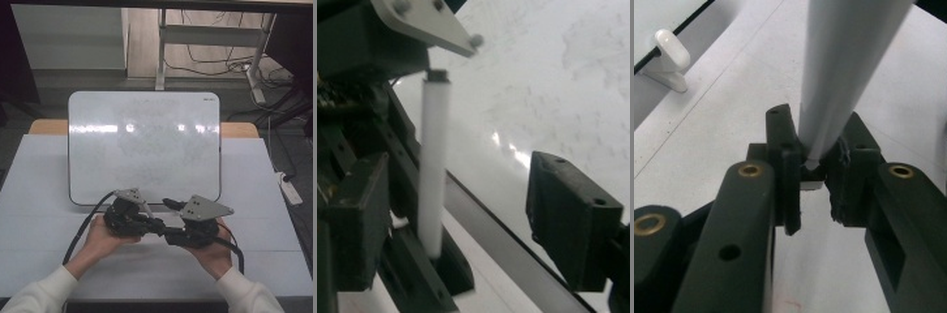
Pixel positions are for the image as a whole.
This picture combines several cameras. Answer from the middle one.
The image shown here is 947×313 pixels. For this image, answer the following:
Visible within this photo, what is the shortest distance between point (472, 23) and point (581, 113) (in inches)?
6.17

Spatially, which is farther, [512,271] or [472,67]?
[472,67]

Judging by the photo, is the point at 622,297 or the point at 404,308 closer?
the point at 622,297

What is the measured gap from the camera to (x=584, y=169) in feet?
0.744

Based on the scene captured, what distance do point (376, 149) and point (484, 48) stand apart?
0.202 metres

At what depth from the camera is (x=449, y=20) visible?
0.120m

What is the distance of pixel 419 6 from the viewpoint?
3.96 inches

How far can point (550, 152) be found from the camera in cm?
24.0

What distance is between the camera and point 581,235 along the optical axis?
7.6 centimetres

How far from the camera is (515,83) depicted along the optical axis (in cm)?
27.5

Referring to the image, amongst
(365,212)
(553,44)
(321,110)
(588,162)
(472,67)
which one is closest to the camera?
(365,212)

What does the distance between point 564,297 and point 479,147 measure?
0.423 ft

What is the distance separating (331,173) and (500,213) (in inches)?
5.89

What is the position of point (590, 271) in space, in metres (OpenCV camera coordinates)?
(0.027, 0.028, 0.077)

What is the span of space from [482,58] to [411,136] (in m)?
0.167

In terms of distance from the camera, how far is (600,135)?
232mm

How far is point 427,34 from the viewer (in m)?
0.101

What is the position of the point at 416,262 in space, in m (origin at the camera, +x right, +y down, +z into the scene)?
(-0.022, 0.041, 0.116)

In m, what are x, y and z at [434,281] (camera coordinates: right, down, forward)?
(-0.015, 0.049, 0.117)

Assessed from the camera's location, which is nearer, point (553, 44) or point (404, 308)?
point (404, 308)

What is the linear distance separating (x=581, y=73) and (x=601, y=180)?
0.089 metres

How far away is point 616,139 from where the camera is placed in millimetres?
227

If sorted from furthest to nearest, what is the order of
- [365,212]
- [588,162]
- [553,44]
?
[553,44], [588,162], [365,212]
